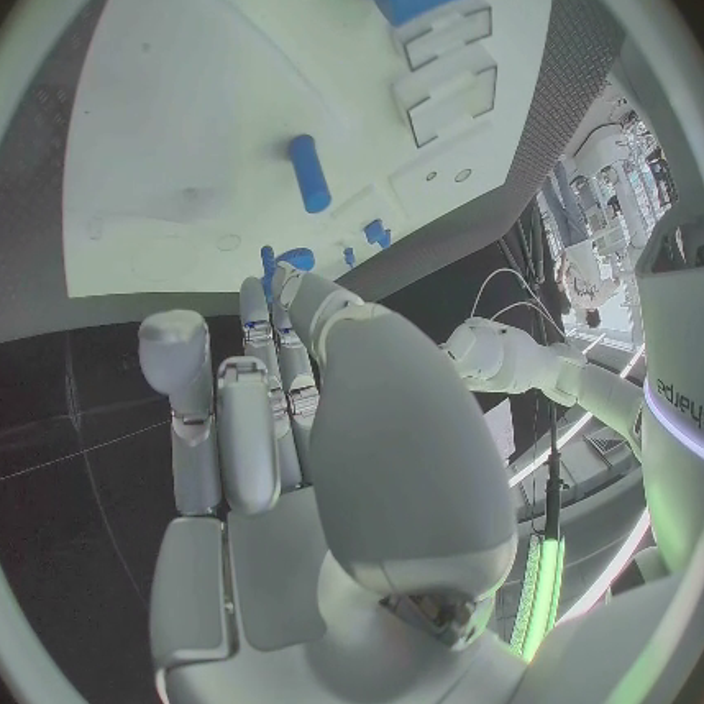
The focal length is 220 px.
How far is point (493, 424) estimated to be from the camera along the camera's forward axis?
105.2cm

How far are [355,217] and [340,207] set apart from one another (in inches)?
1.21

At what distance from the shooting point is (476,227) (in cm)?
43.1

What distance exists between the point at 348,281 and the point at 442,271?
43.7 cm

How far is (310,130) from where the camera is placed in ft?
0.376

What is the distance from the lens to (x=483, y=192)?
275 mm

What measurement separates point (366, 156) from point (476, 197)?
0.243 m

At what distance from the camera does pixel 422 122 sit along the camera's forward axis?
113 mm

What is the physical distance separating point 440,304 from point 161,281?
77.6 centimetres

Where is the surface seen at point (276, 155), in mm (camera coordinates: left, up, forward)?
(50, 106, 121)

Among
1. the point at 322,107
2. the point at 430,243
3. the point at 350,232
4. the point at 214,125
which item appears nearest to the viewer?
the point at 214,125

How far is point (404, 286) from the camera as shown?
0.770 m

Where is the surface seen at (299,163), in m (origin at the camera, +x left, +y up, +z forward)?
(0.029, 0.087, 0.107)

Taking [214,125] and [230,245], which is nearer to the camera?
[214,125]

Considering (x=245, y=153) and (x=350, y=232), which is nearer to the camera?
(x=245, y=153)

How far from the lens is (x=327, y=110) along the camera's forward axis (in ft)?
0.344

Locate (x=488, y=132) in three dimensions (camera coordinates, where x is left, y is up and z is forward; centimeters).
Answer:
(-13.5, 17.1, 15.2)

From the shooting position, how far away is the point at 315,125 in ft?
0.368

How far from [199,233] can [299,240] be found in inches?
4.47

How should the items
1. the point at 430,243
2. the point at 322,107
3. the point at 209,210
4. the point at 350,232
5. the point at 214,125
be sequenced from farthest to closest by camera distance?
the point at 430,243 > the point at 350,232 > the point at 209,210 > the point at 322,107 > the point at 214,125

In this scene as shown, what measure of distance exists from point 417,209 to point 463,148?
0.334 ft

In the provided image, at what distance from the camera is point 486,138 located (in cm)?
16.0

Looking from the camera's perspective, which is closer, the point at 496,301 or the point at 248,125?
the point at 248,125
